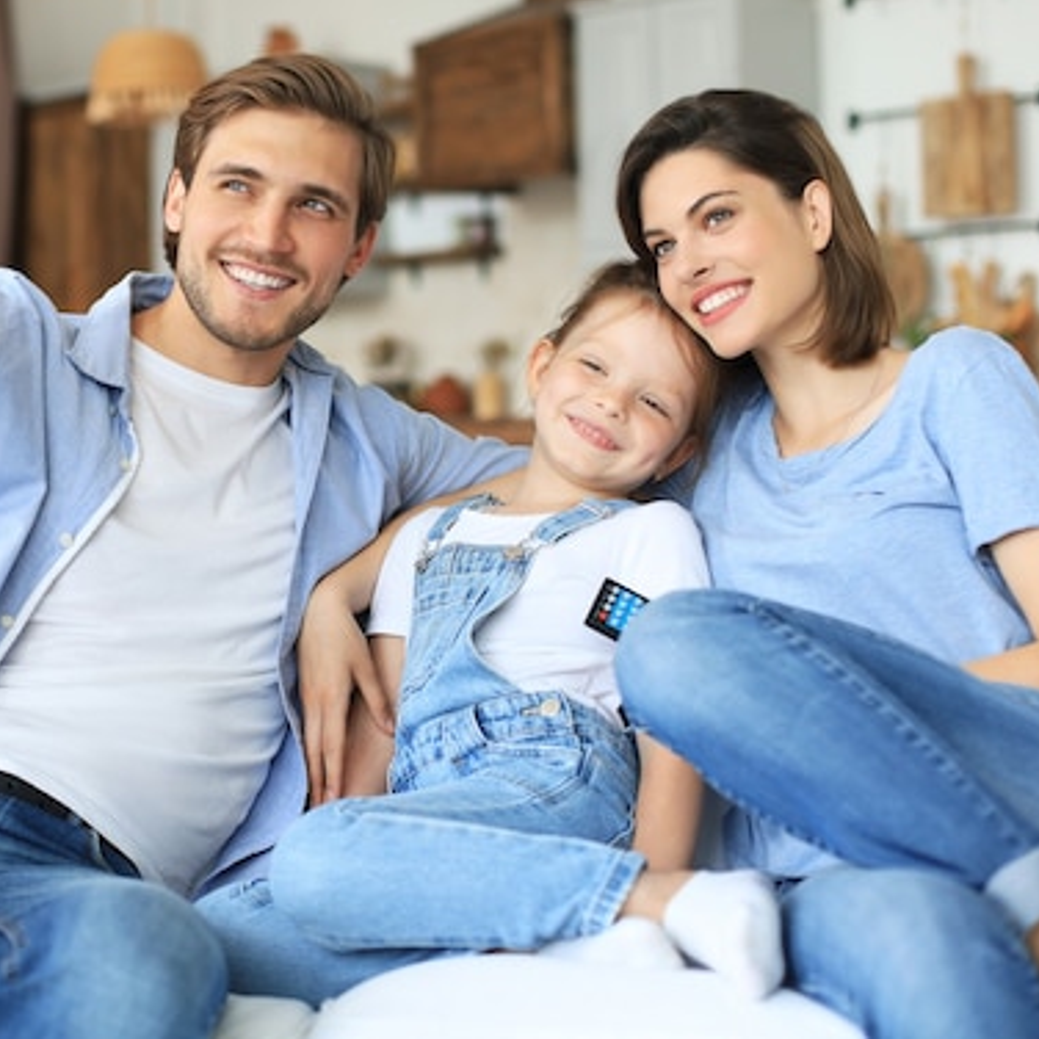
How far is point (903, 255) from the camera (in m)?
5.234
